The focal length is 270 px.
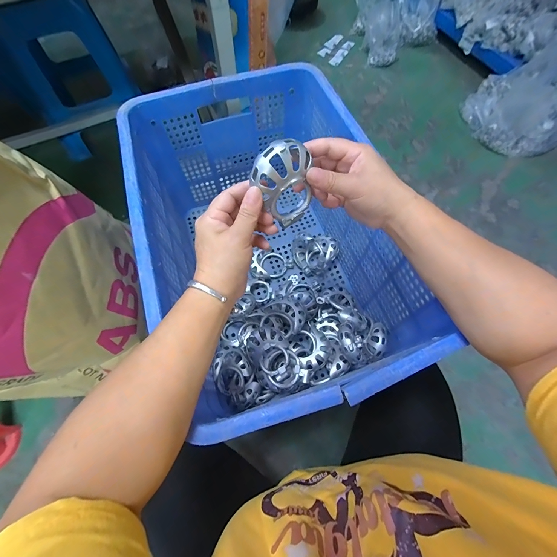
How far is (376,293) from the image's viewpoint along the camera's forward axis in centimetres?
50.7

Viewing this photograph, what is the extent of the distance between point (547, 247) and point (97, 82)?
6.566ft

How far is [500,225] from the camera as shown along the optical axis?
99.3 centimetres

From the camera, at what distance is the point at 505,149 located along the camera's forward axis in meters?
1.131

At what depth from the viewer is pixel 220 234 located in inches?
9.96

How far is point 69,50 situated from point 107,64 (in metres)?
0.338

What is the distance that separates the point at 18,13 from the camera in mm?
784

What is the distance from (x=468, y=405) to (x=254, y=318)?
2.253 ft

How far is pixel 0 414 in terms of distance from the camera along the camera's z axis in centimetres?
73.8

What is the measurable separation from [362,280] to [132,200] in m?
0.424

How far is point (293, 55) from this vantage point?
149.7cm

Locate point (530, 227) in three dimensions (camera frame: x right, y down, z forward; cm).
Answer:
(91.5, -18.4, 98.8)

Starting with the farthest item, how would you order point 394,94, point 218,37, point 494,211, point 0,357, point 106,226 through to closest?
point 394,94, point 494,211, point 218,37, point 106,226, point 0,357

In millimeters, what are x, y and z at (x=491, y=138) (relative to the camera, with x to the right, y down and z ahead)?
(889, -583, 1135)

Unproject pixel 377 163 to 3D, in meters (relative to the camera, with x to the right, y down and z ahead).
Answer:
(0.100, -0.116, 0.276)

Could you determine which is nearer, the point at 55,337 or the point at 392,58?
the point at 55,337

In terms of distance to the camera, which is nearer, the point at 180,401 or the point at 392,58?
the point at 180,401

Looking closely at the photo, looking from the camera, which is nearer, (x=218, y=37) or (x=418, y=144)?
(x=218, y=37)

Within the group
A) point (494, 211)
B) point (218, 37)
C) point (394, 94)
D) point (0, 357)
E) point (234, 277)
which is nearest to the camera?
point (234, 277)

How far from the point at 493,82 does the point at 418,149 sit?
44.9 cm

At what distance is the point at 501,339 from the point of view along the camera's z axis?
0.242 m

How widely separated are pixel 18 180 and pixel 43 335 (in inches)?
7.41

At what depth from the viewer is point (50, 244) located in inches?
13.61
